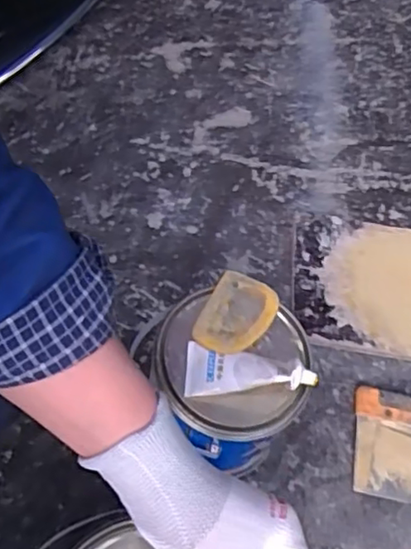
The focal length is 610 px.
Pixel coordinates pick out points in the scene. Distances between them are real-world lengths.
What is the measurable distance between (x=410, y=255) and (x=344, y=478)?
32.6 cm

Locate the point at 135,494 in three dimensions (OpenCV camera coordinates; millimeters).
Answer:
(-41, 126, 368)

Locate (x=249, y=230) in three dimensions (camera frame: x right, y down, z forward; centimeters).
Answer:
(6.3, -6.4, 88.2)

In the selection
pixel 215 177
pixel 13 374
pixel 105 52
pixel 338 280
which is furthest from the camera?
pixel 105 52

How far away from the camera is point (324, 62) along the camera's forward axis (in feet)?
3.629

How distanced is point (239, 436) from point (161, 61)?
28.11 inches

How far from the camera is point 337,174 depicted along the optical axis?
0.962m

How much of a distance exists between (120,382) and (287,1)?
41.06 inches

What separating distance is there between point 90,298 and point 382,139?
788mm

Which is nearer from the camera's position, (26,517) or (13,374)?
(13,374)

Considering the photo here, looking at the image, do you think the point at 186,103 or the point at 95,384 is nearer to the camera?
the point at 95,384

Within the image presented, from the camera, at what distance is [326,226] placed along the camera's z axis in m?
0.884

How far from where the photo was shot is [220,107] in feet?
3.286

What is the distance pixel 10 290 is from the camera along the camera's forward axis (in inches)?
13.31

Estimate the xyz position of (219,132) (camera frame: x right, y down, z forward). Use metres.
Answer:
(0.022, -0.232, 0.969)

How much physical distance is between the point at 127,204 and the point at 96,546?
486 mm

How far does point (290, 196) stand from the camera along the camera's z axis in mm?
927

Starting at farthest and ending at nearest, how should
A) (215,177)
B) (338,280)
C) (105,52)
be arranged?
(105,52) > (215,177) > (338,280)

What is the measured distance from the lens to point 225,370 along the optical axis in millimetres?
577

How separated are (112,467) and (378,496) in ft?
1.472

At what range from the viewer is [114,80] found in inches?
39.39

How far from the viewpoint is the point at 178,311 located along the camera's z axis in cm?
62.6

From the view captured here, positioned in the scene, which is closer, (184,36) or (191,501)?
(191,501)
